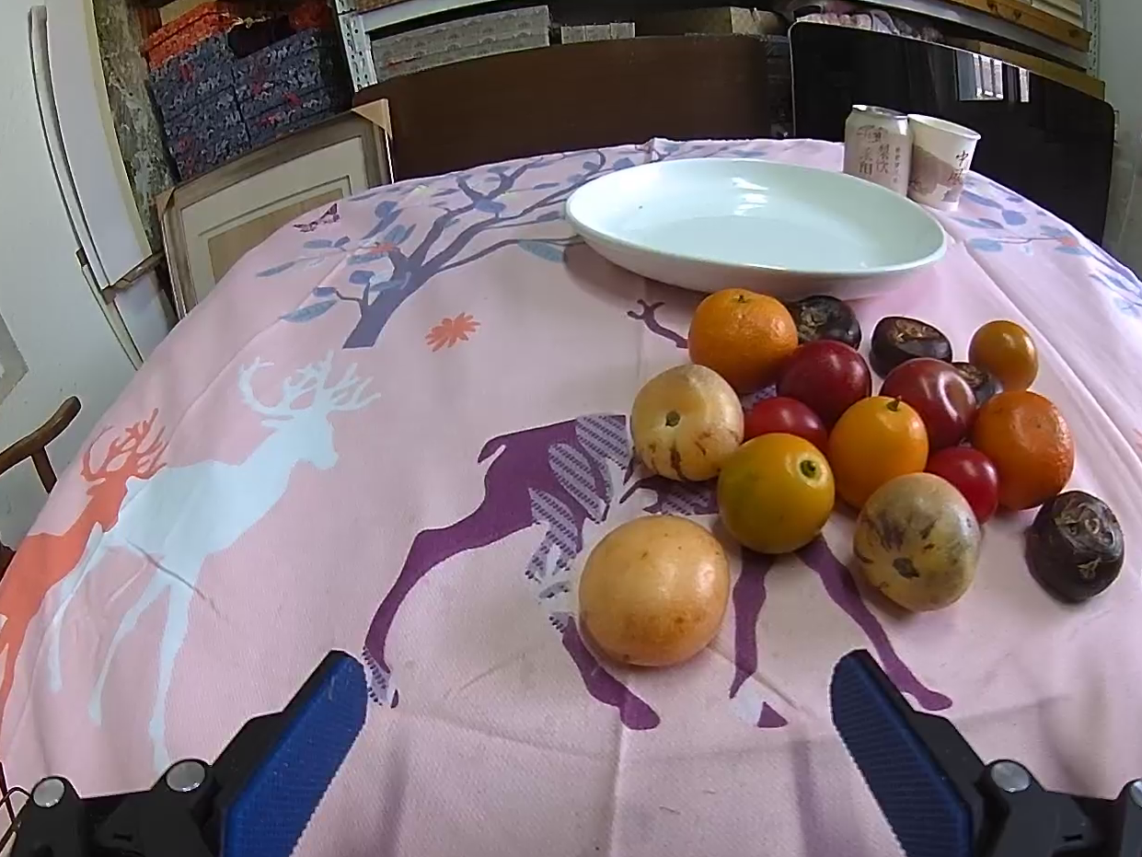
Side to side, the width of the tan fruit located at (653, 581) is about 0.041 m.
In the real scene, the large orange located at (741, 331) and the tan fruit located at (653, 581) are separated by 0.119 m, point to point.
